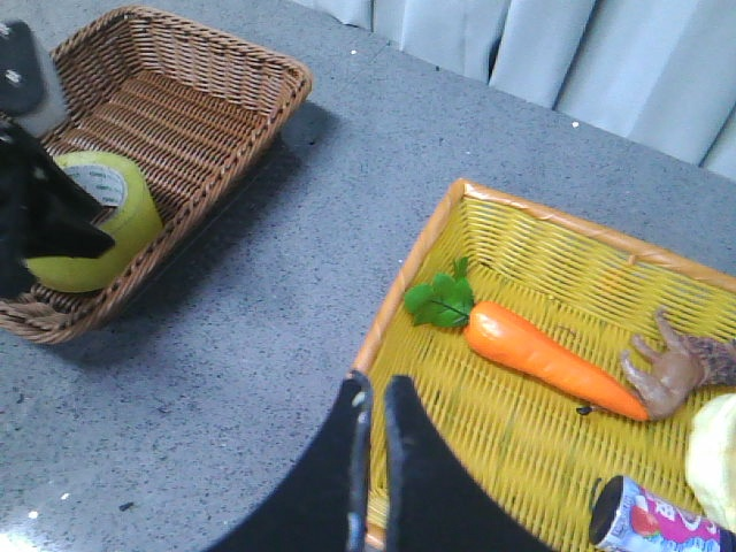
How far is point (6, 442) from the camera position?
1.289ft

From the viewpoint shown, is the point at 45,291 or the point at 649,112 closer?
the point at 45,291

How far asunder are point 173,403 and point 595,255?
1.125ft

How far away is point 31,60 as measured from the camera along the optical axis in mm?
288

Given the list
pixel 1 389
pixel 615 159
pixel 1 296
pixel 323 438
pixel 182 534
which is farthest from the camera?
pixel 615 159

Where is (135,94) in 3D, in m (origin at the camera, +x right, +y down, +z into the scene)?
(-0.246, -0.175, 0.588)

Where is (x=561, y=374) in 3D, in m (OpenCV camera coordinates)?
(0.136, 0.079, 0.405)

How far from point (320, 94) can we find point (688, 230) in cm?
40.2

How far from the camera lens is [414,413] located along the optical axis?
0.305 feet

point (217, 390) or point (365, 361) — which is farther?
point (217, 390)

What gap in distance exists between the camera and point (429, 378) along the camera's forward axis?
0.425 metres

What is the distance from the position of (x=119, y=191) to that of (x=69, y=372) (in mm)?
144

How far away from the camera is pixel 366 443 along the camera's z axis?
0.285 ft

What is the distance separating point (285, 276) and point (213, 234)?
81mm

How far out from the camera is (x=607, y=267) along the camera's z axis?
0.449m

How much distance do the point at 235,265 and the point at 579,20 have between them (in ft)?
1.319

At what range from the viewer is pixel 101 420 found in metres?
0.406

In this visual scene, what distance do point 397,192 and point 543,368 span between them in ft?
0.746

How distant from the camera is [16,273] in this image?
1.007ft

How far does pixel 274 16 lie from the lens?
70.9cm

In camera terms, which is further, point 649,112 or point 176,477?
point 649,112

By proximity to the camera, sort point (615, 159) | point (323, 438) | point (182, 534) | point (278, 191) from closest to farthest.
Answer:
point (323, 438), point (182, 534), point (278, 191), point (615, 159)

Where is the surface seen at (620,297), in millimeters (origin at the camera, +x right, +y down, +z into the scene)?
(199, 27, 455)
